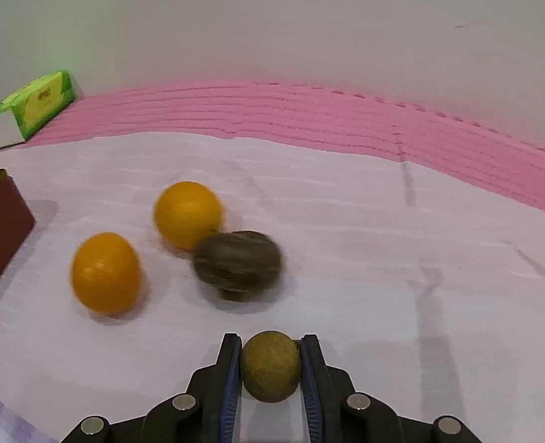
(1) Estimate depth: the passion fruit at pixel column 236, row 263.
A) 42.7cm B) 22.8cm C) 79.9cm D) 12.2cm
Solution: D
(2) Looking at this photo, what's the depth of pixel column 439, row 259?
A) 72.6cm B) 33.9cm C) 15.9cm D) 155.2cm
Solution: C
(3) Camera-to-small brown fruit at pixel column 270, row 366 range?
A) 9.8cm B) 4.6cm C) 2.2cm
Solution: A
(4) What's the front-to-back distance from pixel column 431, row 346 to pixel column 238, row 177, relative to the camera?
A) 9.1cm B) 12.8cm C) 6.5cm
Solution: A
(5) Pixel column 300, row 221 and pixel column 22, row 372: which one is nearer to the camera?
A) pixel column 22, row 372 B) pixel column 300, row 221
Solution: A
